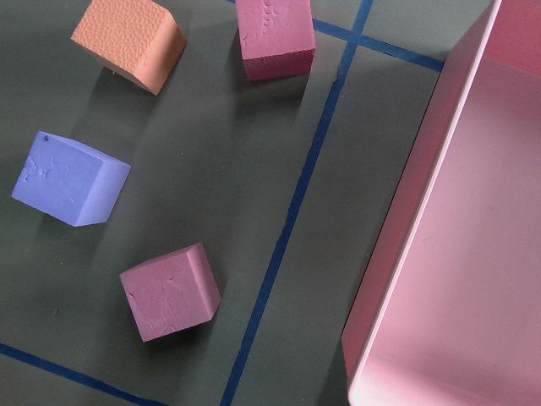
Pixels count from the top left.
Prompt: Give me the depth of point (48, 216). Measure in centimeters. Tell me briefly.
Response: Seen from the camera, point (48, 216) lies at a depth of 38.1 cm.

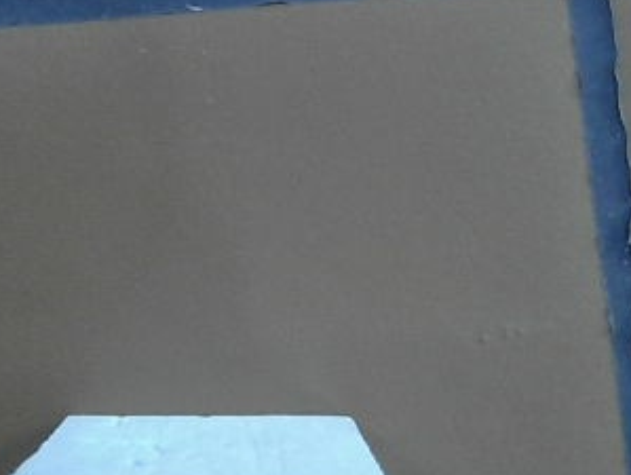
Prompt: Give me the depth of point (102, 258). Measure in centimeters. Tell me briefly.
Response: Seen from the camera, point (102, 258) lies at a depth of 21.1 cm.

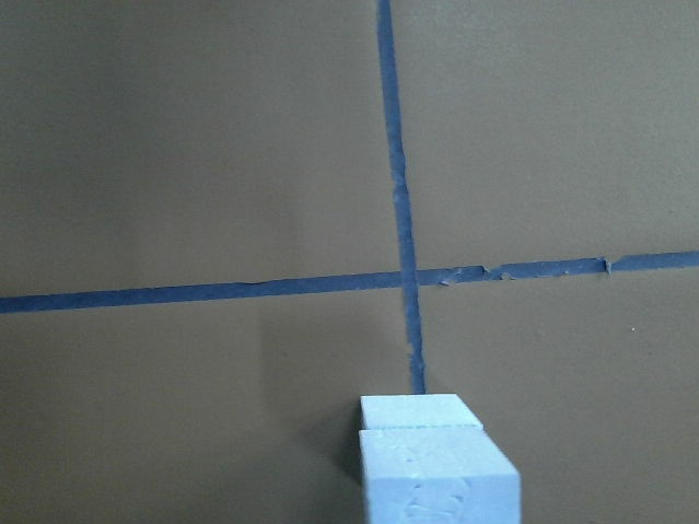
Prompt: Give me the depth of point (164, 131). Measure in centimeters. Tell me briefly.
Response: Seen from the camera, point (164, 131) lies at a depth of 31.5 cm.

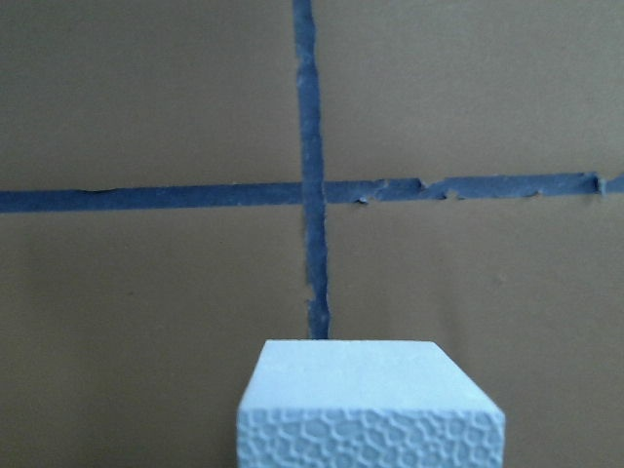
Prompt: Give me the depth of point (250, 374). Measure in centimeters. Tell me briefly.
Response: Seen from the camera, point (250, 374) lies at a depth of 19.6 cm.

